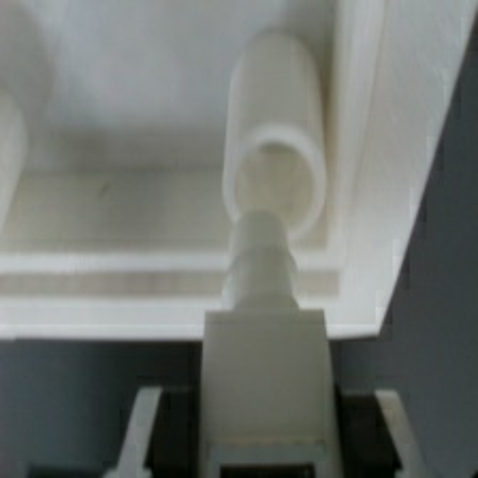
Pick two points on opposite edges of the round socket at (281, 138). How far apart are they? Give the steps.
True size ~ 2.9 cm
Endpoints: (227, 138), (323, 138)
Size in pixels = 323 - 227 = 96 px
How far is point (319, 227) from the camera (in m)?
0.121
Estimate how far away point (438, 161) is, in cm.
14.0
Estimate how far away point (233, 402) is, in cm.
7.1
